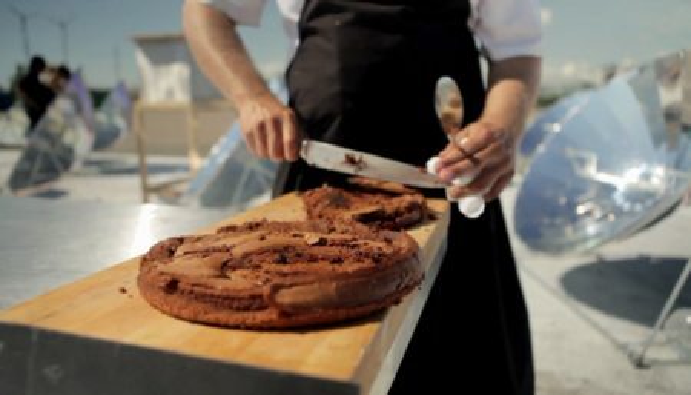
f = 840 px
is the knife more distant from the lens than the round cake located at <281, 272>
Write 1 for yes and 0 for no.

1

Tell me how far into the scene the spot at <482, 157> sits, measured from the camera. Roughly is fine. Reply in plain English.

Seen from the camera, the spot at <482, 157> lies at a depth of 995 mm.

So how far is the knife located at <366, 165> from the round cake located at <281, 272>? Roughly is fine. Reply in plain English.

In the real scene, the knife located at <366, 165> and the round cake located at <281, 272> are separated by 345 mm, point to point.

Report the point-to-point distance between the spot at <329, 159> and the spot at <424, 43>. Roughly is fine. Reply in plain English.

The actual distance between the spot at <329, 159> and the spot at <424, 43> is close to 209 mm.

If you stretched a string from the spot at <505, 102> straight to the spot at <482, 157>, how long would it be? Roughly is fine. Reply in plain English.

A straight line from the spot at <505, 102> to the spot at <482, 157> would be 151 mm long.

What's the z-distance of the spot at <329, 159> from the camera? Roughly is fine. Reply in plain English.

Looking through the camera, the spot at <329, 159> is about 1054 mm away.

